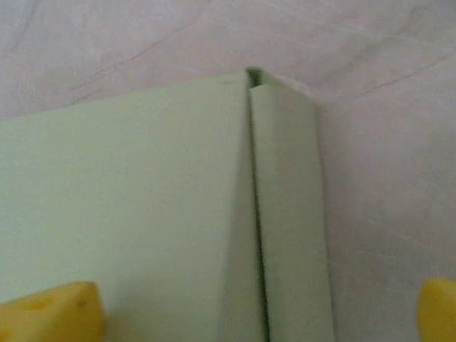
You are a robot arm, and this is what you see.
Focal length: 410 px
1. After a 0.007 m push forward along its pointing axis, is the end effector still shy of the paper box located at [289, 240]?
yes
